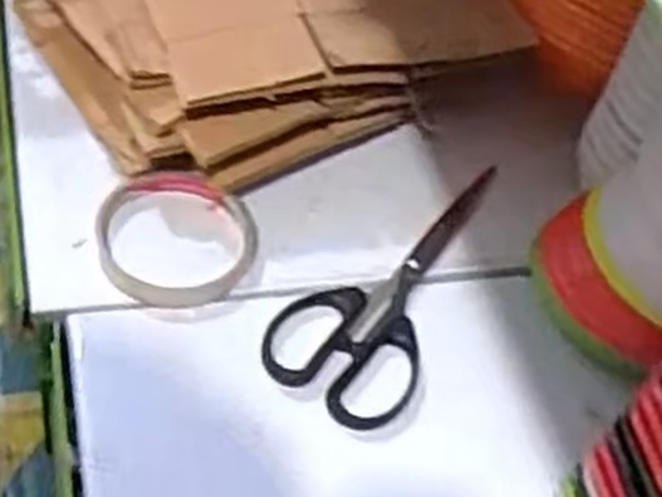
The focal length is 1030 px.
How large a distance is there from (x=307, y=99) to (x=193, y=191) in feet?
0.26

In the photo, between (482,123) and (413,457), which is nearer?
(413,457)

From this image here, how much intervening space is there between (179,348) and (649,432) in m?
0.21

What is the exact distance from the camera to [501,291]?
1.851ft

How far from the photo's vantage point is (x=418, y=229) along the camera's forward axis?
57.8 cm

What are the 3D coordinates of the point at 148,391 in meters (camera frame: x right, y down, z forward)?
(-0.087, 0.068, 0.486)

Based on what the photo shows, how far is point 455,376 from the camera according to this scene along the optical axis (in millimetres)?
525

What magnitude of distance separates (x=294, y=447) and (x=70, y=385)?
0.359 ft

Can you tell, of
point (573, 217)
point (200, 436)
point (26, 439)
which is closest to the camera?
point (200, 436)

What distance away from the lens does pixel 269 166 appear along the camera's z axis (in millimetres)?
576

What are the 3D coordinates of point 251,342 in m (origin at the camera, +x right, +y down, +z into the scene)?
(-0.039, 0.046, 0.511)

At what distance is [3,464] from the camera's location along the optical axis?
23.23 inches

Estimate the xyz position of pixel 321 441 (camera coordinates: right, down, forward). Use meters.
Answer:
(-0.005, 0.089, 0.485)

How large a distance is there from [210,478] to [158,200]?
166 mm

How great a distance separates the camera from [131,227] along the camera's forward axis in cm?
54.6

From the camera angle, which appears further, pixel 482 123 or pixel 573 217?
pixel 482 123

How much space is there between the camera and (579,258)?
528mm

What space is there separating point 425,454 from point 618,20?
0.840 ft

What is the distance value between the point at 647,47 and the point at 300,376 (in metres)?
0.23

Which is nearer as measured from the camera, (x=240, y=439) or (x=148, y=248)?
(x=240, y=439)

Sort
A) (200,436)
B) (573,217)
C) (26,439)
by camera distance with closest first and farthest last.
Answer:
(200,436) → (573,217) → (26,439)

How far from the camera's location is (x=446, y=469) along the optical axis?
19.21 inches

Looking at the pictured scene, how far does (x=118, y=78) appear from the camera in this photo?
546mm
